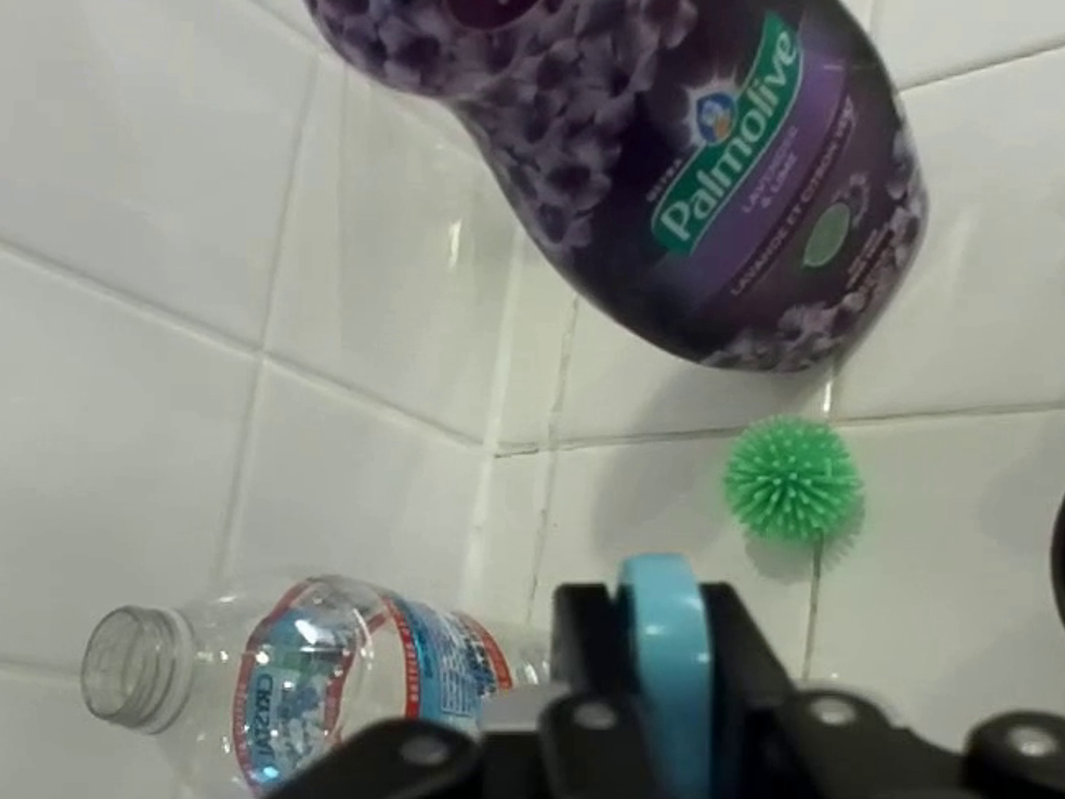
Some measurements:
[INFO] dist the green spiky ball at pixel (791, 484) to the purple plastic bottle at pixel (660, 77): 13 centimeters
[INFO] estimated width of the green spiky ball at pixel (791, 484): 4 centimeters
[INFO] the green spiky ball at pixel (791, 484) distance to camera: 35 centimeters
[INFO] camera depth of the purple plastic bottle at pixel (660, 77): 29 centimeters
